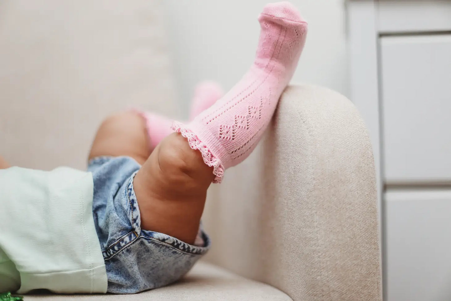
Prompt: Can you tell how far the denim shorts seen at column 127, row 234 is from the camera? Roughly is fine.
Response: The depth is 0.64 m.

